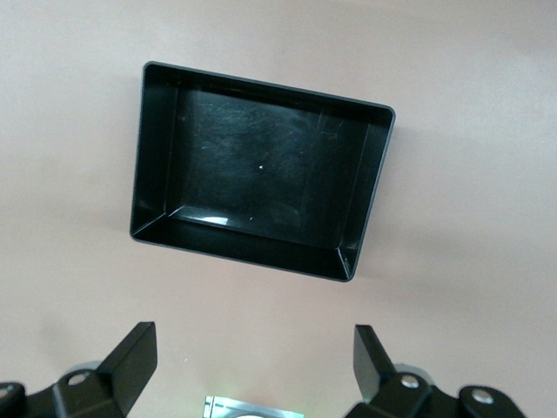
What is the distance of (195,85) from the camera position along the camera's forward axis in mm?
501

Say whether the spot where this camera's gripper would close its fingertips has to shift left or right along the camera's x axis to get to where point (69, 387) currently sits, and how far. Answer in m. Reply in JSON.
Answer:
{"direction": "left", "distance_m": 0.053}

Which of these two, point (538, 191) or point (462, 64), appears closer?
point (462, 64)

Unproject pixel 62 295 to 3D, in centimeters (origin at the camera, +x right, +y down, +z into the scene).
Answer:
(-40.1, 15.6, 61.2)

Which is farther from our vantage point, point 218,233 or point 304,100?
point 218,233

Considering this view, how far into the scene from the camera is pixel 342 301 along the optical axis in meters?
0.581

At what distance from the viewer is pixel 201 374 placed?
0.634m

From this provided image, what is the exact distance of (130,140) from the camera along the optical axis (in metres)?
0.538

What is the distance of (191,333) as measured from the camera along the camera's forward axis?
614mm

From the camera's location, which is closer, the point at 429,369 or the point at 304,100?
the point at 304,100

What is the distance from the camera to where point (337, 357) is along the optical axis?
60.8cm

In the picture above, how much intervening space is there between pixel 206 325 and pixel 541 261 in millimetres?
576

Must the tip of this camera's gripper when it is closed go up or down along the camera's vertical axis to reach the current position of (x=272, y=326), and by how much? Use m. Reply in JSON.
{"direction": "down", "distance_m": 0.147}

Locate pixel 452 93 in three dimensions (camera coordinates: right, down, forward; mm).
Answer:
(252, -172, 492)

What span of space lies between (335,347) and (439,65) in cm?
48.8

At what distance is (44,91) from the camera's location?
526 mm

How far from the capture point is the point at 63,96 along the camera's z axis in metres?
0.527

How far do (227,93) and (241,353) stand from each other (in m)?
0.454

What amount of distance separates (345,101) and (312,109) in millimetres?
94

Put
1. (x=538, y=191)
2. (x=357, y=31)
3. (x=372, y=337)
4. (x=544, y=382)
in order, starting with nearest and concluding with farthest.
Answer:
(x=372, y=337) < (x=357, y=31) < (x=538, y=191) < (x=544, y=382)

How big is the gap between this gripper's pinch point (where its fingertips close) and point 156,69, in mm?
376

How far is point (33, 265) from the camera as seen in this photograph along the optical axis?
60.0 cm

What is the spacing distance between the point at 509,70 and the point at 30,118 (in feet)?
2.417

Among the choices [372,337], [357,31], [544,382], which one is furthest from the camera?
[544,382]

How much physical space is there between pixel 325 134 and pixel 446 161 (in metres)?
0.190

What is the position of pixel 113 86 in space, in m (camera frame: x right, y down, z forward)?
(-0.260, -0.192, 0.519)

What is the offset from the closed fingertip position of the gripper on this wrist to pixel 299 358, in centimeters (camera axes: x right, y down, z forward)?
(4.6, 21.0, 44.9)
